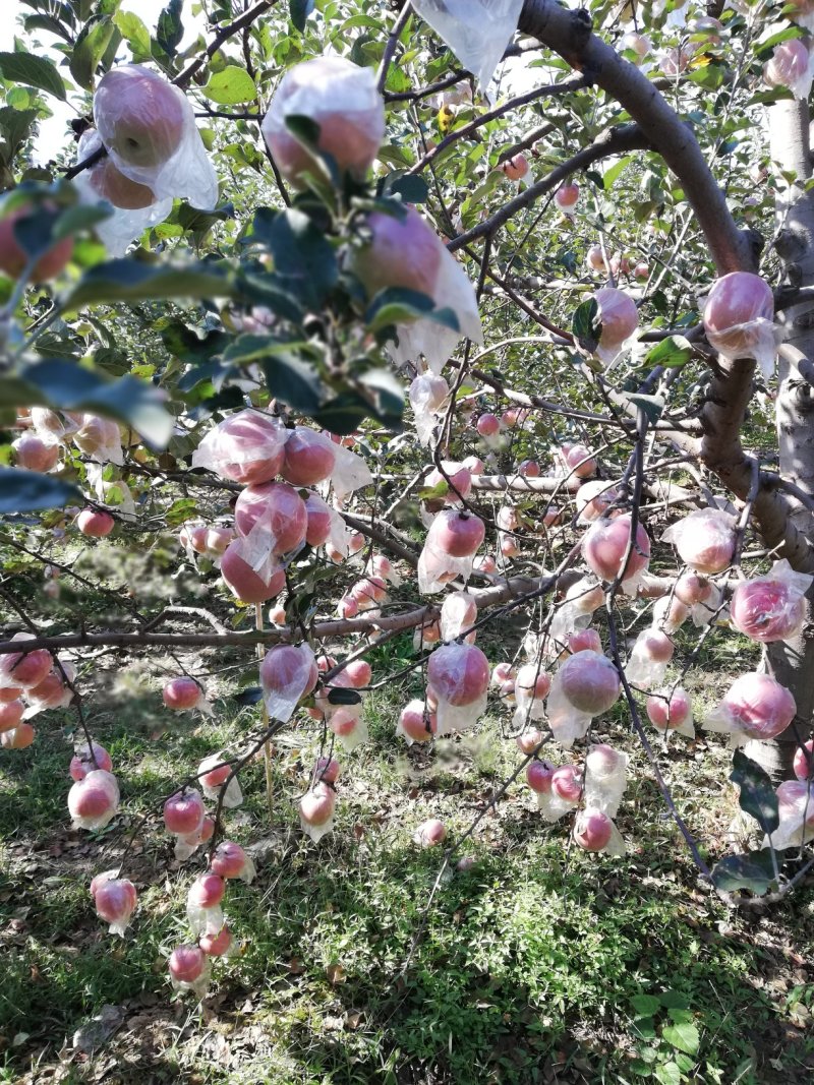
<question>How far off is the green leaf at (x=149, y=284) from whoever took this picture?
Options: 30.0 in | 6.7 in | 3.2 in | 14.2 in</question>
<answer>14.2 in</answer>
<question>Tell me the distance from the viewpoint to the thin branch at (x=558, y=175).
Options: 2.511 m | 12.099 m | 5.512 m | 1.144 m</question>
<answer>1.144 m</answer>
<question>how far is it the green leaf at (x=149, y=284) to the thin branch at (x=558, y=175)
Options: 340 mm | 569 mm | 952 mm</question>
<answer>952 mm</answer>
